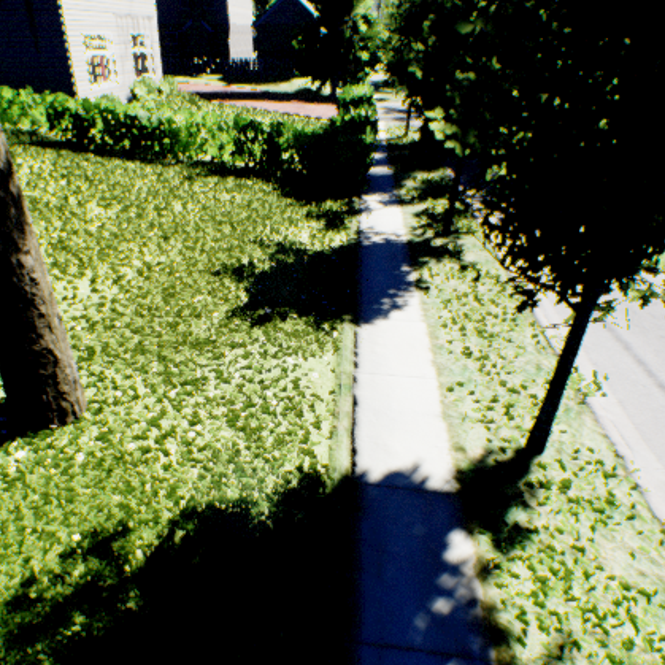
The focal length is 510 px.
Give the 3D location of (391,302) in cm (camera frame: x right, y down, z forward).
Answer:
(103, -52, 973)

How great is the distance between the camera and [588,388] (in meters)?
7.50

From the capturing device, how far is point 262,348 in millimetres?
7869

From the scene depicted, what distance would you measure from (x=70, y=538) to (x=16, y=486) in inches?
36.2

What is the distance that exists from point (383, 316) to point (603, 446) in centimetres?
396

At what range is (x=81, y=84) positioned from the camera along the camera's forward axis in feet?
65.6

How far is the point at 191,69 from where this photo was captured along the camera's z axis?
41874 millimetres

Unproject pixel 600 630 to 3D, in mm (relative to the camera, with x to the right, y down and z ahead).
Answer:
(2208, 2506, 4373)

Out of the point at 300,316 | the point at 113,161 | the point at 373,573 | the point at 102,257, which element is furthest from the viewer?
the point at 113,161

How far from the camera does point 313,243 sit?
1223 cm

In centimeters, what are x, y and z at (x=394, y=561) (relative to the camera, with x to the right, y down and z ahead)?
(57, 218, 476)

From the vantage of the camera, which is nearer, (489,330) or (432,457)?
(432,457)

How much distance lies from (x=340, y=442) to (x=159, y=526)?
94.1 inches

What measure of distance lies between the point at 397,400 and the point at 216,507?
119 inches

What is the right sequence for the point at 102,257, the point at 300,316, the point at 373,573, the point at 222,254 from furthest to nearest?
the point at 222,254, the point at 102,257, the point at 300,316, the point at 373,573

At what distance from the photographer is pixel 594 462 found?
20.3ft

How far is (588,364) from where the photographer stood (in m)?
8.43

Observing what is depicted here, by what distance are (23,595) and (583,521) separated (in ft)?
17.6

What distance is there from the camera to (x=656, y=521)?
551 centimetres

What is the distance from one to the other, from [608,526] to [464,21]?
15.7 ft

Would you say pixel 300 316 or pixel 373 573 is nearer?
pixel 373 573

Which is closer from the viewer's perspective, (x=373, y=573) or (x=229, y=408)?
(x=373, y=573)

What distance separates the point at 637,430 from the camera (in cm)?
703
